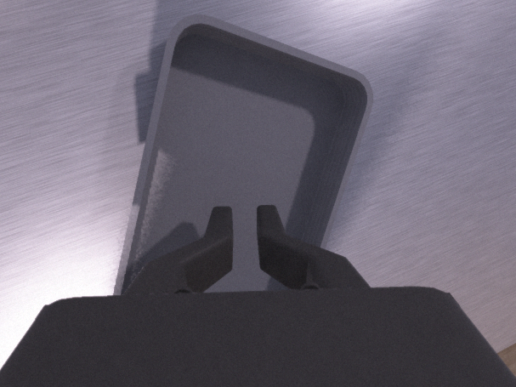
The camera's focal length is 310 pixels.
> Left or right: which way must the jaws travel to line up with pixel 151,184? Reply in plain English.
Should be left.
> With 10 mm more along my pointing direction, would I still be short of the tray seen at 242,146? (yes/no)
yes
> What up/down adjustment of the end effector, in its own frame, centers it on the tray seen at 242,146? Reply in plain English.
29 mm up in the tool frame.
